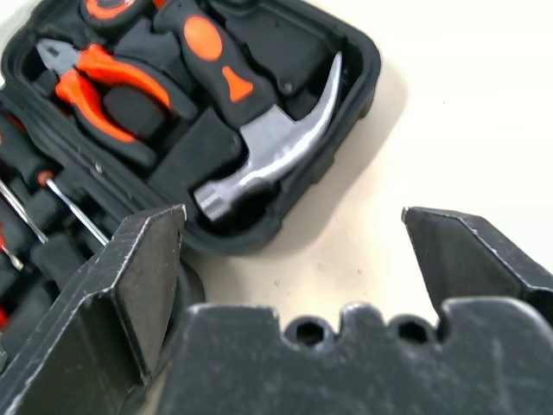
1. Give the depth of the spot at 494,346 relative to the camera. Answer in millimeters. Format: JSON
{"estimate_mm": 43}
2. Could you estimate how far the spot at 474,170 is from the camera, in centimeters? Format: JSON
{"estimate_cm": 16.5}
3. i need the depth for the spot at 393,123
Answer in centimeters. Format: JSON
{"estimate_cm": 18.1}
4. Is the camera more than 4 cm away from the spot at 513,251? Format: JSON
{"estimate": true}
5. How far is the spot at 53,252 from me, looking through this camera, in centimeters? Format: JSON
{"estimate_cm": 17.4}
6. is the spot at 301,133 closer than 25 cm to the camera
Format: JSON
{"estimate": true}
